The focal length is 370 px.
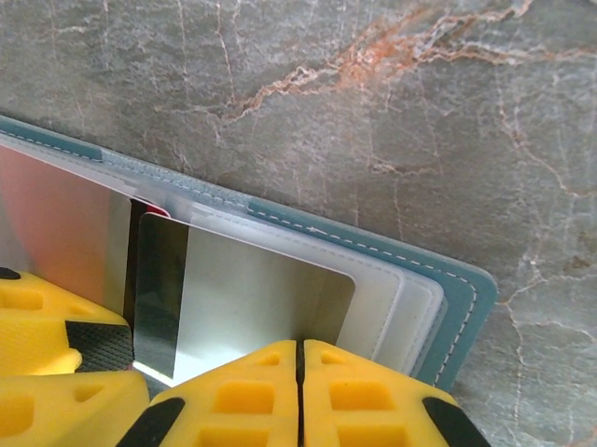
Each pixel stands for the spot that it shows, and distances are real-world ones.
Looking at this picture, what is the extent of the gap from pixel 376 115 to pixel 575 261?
0.163ft

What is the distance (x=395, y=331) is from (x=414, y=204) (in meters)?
0.030

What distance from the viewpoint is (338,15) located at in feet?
0.229

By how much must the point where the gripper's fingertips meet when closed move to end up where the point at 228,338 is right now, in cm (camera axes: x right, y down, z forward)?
(-2.0, -0.4, 0.3)

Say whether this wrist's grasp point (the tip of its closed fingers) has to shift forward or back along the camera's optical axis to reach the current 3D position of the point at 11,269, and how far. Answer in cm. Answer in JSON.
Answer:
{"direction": "forward", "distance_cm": 2.0}

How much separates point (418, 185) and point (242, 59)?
46 mm

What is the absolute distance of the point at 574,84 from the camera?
2.48 inches

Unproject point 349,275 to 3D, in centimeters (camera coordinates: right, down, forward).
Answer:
(1.1, 1.2, 8.3)

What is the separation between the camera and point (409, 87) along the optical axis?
7.0 cm

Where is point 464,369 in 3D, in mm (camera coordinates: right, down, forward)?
(40, 36, 89)

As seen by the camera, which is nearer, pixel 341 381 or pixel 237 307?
pixel 341 381

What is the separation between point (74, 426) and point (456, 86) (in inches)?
3.64

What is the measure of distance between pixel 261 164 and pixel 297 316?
0.123 feet

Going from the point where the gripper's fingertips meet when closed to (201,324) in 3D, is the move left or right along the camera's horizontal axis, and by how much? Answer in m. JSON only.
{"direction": "left", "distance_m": 0.027}

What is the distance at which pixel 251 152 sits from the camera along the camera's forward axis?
85mm

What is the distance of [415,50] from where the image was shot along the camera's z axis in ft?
0.223

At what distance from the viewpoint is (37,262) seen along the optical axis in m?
0.108

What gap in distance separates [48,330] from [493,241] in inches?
4.25

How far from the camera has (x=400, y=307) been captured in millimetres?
82

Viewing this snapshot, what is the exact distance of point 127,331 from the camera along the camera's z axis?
10.3 cm

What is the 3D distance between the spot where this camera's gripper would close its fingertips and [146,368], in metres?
0.050

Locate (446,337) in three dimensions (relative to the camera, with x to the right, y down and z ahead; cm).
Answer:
(3.3, 2.7, 8.3)

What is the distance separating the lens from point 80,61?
3.52 inches

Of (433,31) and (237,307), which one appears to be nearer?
(433,31)

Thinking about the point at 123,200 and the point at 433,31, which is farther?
the point at 123,200
